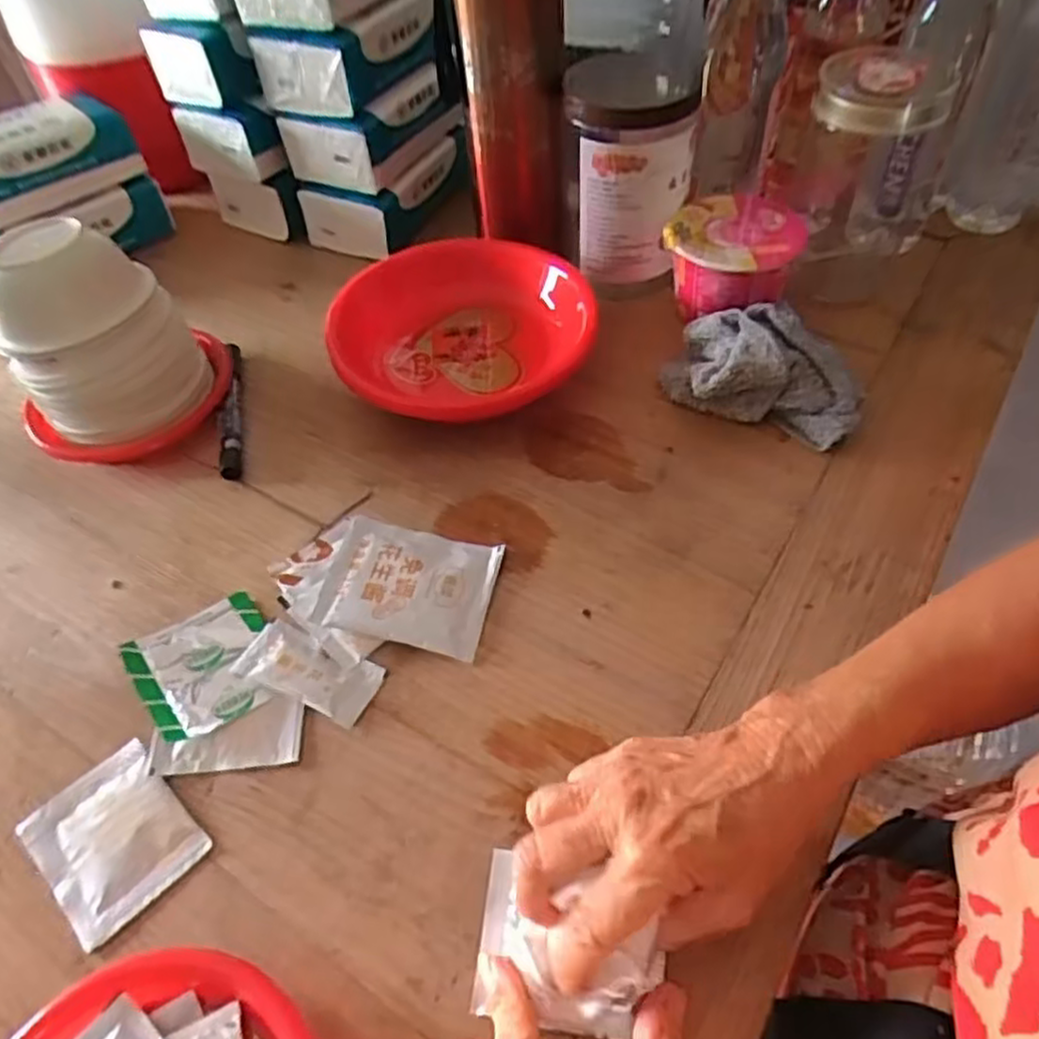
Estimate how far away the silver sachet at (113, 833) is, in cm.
37.2
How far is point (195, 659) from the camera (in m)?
0.418
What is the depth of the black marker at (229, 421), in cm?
54.9
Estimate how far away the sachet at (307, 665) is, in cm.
41.9
